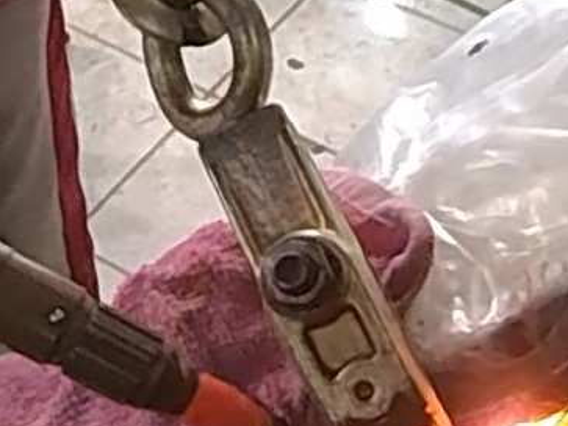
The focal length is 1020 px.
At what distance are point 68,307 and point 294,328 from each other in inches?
3.09

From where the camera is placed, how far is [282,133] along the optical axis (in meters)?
0.38

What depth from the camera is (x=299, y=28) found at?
1.57 meters

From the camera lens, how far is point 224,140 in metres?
0.39

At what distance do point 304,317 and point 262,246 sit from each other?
3.7 cm

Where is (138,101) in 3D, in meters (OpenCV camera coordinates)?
(-0.207, -0.158, 1.480)

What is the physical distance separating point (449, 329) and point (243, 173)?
0.11 m

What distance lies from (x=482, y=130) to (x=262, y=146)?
12.9 centimetres

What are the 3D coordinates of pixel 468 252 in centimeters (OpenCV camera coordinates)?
(7.9, 1.7, 43.3)

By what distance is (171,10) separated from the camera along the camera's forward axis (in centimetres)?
41.4

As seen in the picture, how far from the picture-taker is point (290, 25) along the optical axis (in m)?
1.57

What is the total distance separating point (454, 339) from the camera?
0.41 m

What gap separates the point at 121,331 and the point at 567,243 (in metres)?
0.21

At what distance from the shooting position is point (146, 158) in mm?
1434

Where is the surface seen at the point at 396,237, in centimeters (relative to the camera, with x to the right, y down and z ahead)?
(4.8, 1.1, 43.7)

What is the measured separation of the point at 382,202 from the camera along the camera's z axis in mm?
458

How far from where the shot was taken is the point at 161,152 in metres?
1.44
